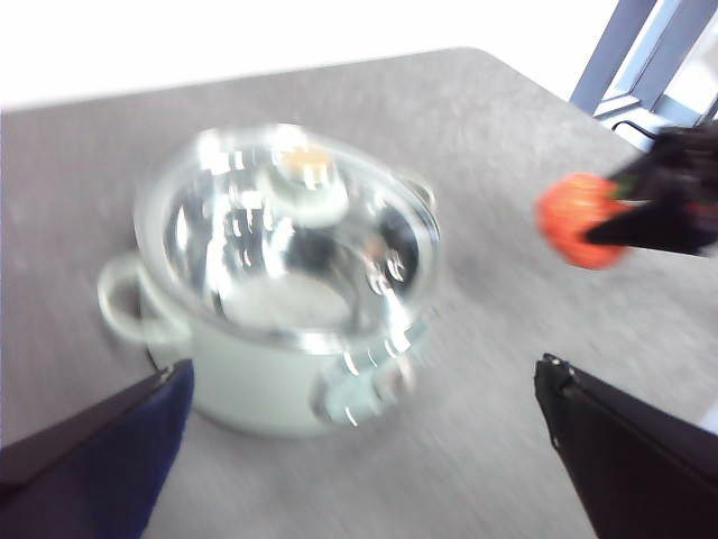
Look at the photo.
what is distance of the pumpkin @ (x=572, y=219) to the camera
0.420 meters.
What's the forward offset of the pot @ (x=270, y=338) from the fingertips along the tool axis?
0.176 meters.
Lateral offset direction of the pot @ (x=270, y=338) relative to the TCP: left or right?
Left.
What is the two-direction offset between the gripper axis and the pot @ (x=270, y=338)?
Left by 0.062 meters; down by 0.084 meters.
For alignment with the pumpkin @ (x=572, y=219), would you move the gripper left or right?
Right.
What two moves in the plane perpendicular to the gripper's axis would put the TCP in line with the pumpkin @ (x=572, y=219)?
Right by 0.169 meters; down by 0.036 meters.
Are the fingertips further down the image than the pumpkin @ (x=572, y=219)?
Yes.
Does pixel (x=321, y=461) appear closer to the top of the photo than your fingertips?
No.
